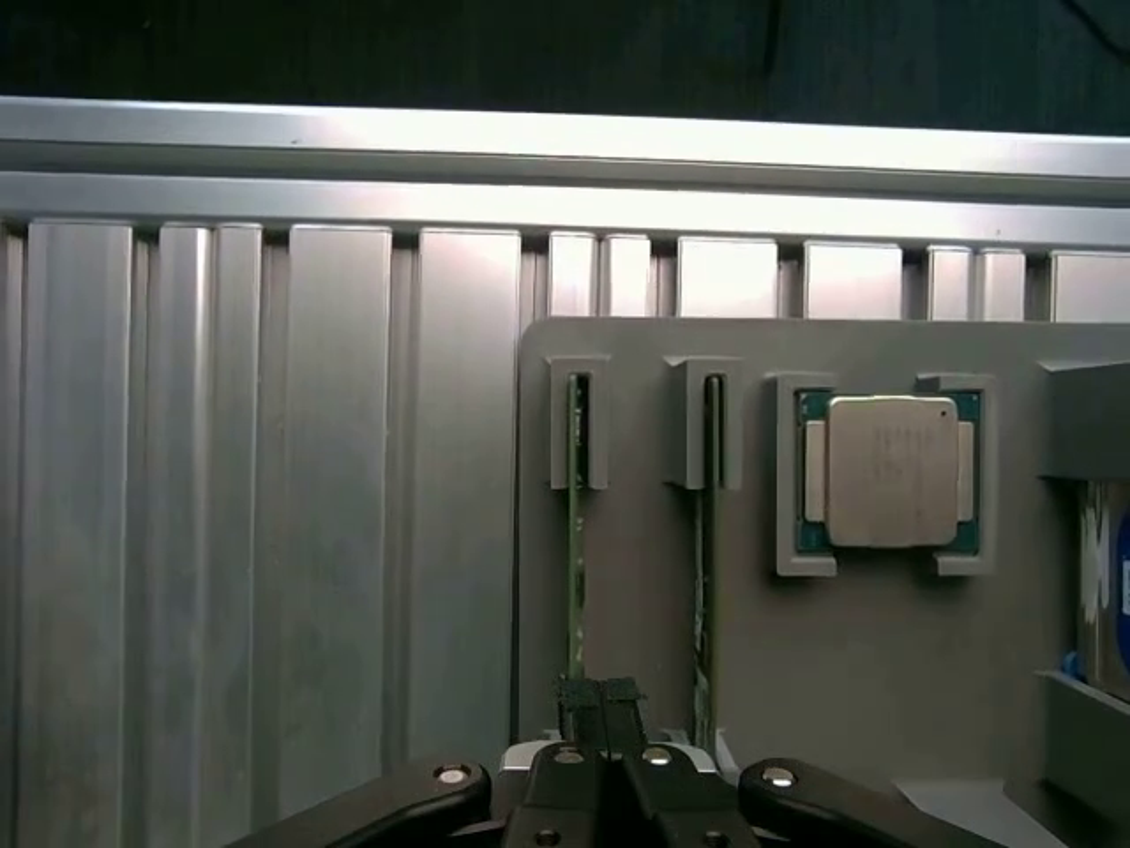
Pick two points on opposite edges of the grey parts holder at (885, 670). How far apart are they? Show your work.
True size ≈ 17.1 cm
Edges: (518, 545), (1076, 553)
Size in the image = sqrt((1076 - 518)^2 + (553 - 545)^2) = 558 px
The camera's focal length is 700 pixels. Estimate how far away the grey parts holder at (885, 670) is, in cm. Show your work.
Distance from the camera = focal length * true size / size in the image = 700 * 17.1 / 558 = 21.5 cm
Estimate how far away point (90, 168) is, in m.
0.212
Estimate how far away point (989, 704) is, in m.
0.211
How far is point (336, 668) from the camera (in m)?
0.213
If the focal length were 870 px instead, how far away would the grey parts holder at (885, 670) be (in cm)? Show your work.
Distance from the camera = focal length * true size / size in the image = 870 * 17.1 / 558 = 26.7 cm
